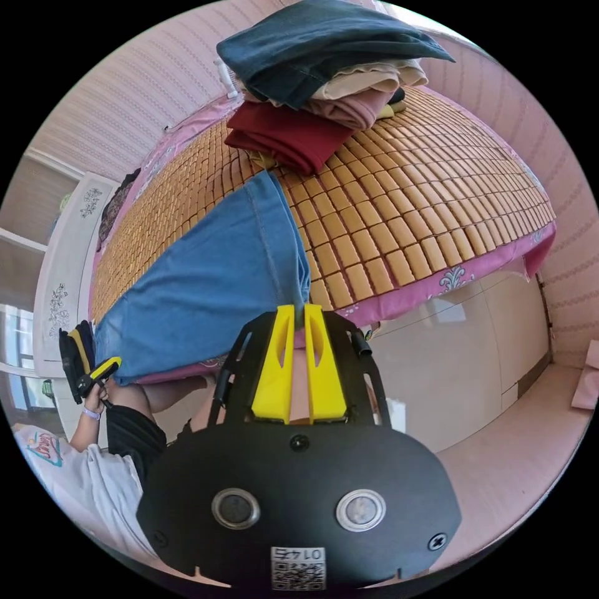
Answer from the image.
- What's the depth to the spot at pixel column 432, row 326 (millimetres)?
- 709 mm from the camera.
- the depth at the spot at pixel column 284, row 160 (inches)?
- It's roughly 9.8 in from the lens.
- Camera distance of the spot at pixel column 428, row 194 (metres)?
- Maybe 0.204 m.
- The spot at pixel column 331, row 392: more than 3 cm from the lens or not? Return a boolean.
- true
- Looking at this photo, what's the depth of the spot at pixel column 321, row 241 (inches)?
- 10.0 in or so.
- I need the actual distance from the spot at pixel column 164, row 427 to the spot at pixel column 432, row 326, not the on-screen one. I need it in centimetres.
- The distance is about 235.4 cm.
